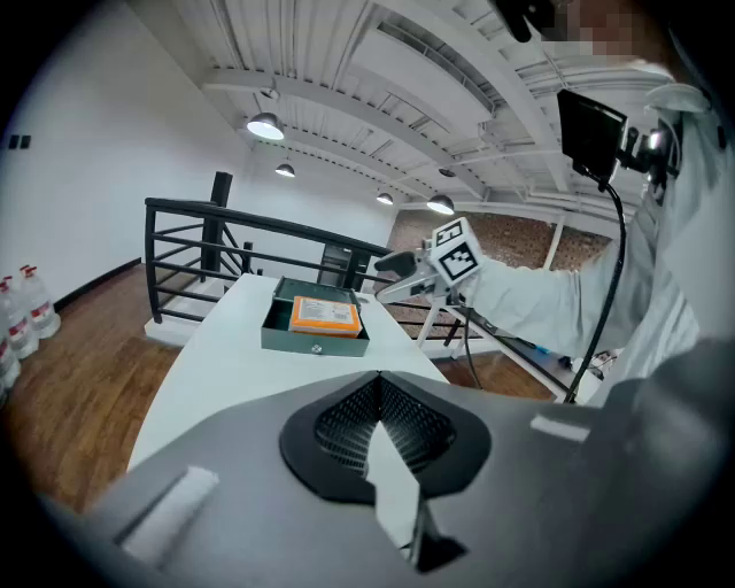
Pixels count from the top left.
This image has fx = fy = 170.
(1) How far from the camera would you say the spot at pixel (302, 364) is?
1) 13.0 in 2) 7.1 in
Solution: 1
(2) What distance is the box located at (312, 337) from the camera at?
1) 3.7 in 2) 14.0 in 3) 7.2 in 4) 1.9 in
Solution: 2
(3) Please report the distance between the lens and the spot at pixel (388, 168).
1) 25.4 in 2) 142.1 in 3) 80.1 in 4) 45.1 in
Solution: 2
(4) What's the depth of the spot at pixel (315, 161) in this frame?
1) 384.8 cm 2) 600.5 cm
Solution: 1
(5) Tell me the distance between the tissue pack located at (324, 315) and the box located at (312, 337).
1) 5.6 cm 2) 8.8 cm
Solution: 1
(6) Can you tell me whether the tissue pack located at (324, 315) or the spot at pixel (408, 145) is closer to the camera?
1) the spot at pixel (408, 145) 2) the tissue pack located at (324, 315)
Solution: 2
